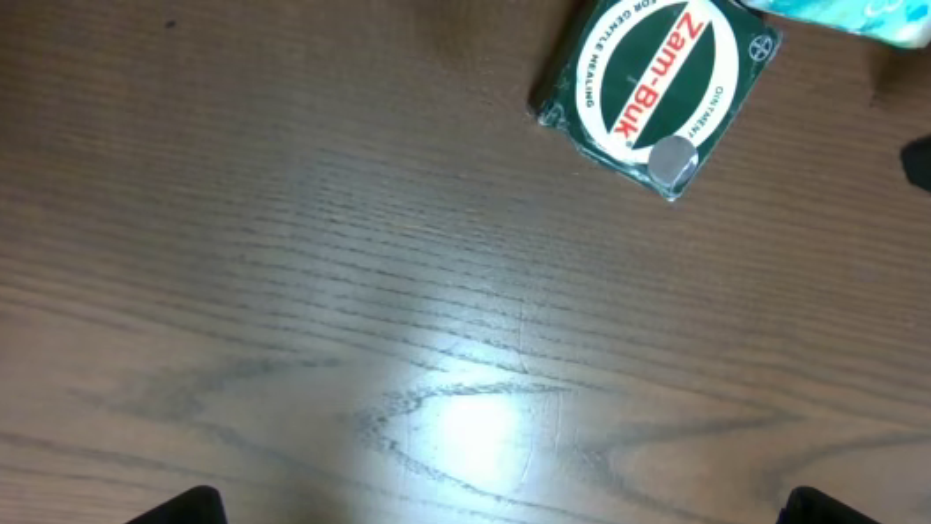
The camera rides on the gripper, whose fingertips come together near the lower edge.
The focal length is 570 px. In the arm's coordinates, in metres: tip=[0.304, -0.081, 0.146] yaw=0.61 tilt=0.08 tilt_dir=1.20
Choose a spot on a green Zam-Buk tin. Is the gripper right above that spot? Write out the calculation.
Green Zam-Buk tin: pixel (663, 60)
Where the gripper would land: (473, 247)
Error right in the image ≈ 0.063 m
Error up in the image ≈ 0.072 m
Image right, in the arm's axes = (cos(yaw), sin(yaw)) = (cos(0.61), sin(0.61)) = (0.820, 0.573)
Image up, in the arm's axes = (-sin(yaw), cos(yaw)) = (-0.573, 0.820)
Move = error right × image right + error up × image up = 0.063 × (0.820, 0.573) + 0.072 × (-0.573, 0.820) = (0.010, 0.095) m
New position = tip + move = (0.304, -0.081) + (0.010, 0.095) = (0.314, 0.014) m
Length of the move = √(0.010² + 0.095²) = 0.096 m
Lined up (within 0.02 m)? 0.096 ≥ 0.02, so no
